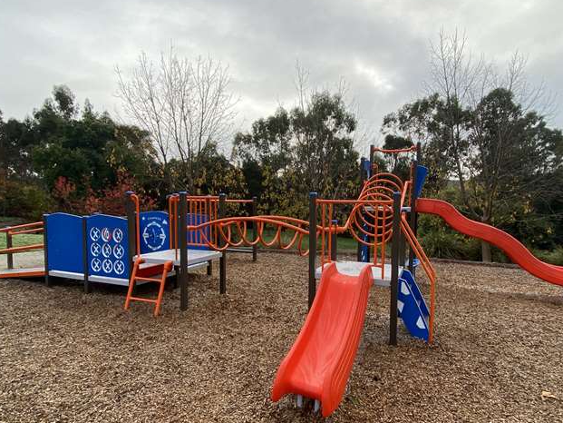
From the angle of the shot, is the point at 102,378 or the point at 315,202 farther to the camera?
the point at 315,202

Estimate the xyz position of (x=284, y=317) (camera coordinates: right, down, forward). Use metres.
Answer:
(0.04, 1.32, 4.42)

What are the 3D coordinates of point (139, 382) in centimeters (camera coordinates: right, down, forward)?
(-112, 136, 282)

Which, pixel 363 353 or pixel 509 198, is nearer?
pixel 363 353

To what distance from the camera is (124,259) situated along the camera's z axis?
5.12 metres

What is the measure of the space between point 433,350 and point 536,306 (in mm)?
2694

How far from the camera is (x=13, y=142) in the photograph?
93.0 feet

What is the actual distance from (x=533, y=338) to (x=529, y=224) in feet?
27.4

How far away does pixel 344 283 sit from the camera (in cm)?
320

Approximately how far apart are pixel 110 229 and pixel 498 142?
371 inches

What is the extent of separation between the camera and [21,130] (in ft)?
92.2

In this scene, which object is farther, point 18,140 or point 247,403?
point 18,140

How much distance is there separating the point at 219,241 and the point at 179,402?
6.49 meters

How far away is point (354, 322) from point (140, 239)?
3.74 m

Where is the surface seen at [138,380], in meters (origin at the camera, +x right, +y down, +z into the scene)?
(-1.14, 1.36, 2.85)

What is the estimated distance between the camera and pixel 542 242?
11689 mm

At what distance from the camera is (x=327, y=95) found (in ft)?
39.5

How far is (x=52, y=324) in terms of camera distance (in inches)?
164

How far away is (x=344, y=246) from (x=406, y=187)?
8.31 meters

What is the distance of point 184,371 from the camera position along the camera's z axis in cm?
300

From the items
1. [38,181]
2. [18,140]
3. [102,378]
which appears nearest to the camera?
[102,378]

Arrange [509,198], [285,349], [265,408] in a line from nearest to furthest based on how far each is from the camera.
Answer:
1. [265,408]
2. [285,349]
3. [509,198]

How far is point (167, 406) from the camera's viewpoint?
2460 millimetres
